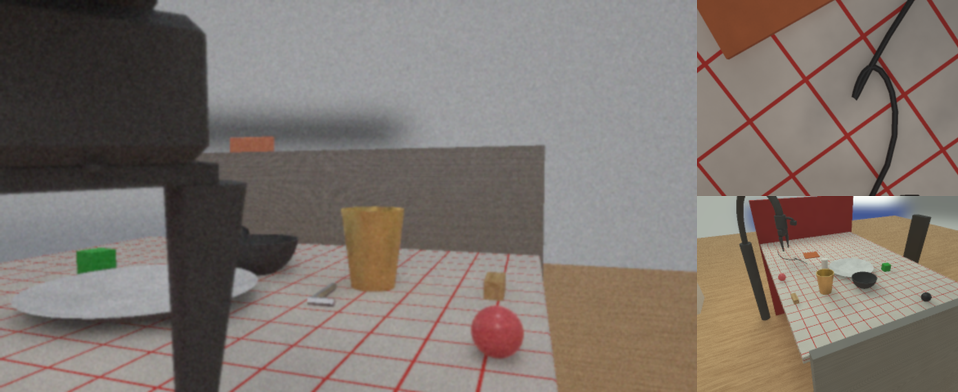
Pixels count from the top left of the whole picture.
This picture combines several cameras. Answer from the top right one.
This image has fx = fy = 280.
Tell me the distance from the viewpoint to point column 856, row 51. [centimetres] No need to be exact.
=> 20 cm
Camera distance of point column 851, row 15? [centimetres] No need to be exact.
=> 20 cm
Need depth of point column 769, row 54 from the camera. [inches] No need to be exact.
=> 8 in
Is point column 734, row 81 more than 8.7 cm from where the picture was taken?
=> Yes
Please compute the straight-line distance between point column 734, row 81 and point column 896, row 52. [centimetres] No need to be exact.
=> 12 cm
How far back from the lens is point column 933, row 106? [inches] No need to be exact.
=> 8 in
